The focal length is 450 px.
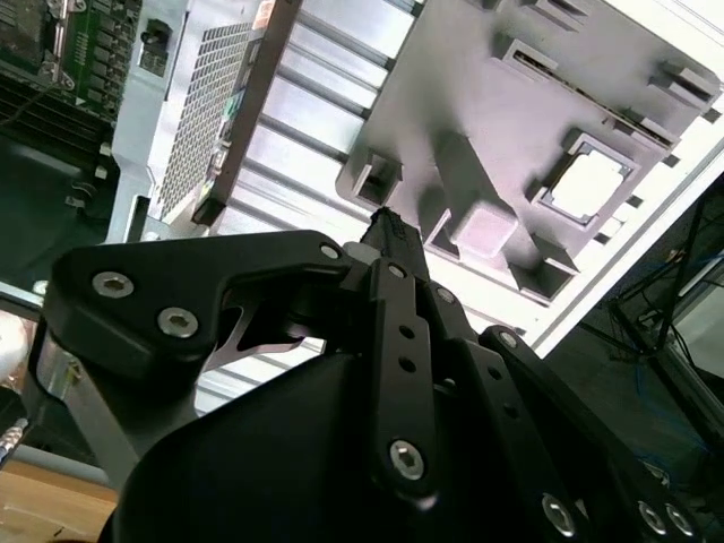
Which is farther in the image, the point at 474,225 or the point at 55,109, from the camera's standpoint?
the point at 55,109

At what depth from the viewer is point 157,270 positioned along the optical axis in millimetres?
83

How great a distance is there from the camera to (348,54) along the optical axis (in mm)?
325

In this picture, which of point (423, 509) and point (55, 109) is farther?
point (55, 109)

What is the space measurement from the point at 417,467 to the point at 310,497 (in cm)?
1.6

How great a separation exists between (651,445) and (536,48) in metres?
1.987

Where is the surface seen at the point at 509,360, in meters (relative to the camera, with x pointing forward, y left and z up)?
(0.114, -0.038, -0.024)

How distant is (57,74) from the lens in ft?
1.039

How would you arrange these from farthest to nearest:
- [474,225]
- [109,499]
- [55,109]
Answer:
[109,499], [55,109], [474,225]

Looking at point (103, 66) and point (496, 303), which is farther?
point (496, 303)

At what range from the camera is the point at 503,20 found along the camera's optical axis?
30.4 centimetres

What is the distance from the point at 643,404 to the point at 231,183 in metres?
1.827

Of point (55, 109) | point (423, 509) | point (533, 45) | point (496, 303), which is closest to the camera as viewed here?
point (423, 509)

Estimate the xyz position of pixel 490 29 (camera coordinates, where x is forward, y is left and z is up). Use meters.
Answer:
(0.308, -0.090, 0.165)

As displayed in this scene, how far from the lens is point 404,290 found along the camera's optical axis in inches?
4.58

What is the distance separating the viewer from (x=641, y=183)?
366mm

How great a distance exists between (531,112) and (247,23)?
0.691 feet

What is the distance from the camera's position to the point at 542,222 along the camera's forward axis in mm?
382

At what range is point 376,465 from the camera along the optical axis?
2.46 inches

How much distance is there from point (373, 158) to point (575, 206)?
0.165m

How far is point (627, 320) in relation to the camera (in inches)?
47.72

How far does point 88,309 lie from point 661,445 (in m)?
2.220

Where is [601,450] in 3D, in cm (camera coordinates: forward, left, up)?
(9.0, -4.9, -3.7)
